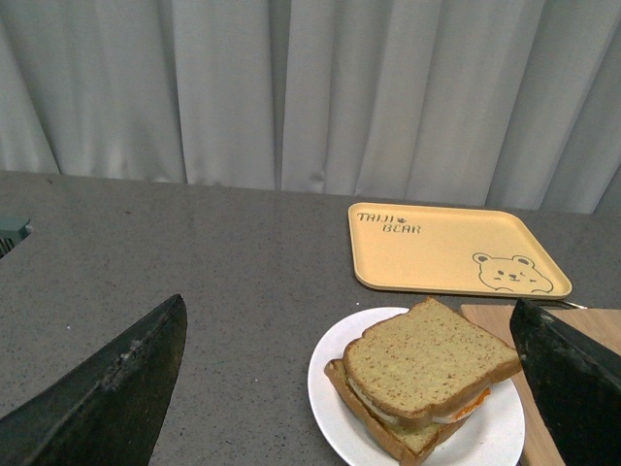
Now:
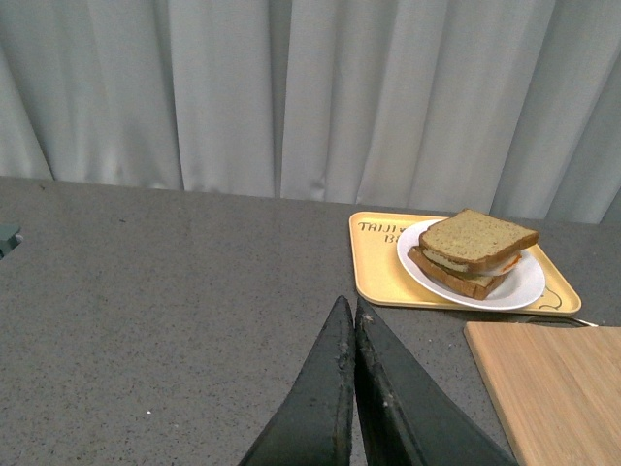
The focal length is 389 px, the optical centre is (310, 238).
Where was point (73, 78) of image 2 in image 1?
[79, 74]
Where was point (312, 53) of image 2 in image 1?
[311, 49]
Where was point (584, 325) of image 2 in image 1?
[574, 308]
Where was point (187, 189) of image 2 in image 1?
[190, 182]
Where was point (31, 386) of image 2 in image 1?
[46, 364]
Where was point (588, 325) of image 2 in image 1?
[578, 308]
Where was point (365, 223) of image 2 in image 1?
[363, 214]
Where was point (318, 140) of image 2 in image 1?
[318, 133]
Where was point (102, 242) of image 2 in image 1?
[109, 232]
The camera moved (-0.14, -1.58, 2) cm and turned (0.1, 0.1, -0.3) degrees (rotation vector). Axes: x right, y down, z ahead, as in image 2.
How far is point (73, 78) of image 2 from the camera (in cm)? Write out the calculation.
Same point in image 1: (79, 74)
Lens distortion: small
Corrected for the turn = (79, 74) rotated by (-0.1, -0.1, 0.3) degrees = (79, 73)
Disparity in x = 79 - 73 = 6 px, too small to triangulate
Depth by eye ≈ 64.4 cm
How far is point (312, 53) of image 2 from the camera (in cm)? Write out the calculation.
Same point in image 1: (311, 49)
Lens distortion: small
Corrected for the turn = (311, 49) rotated by (-0.1, -0.1, 0.3) degrees = (311, 50)
Disparity in y = 50 - 53 = -3 px, too small to triangulate
Depth by eye ≈ 58.6 cm
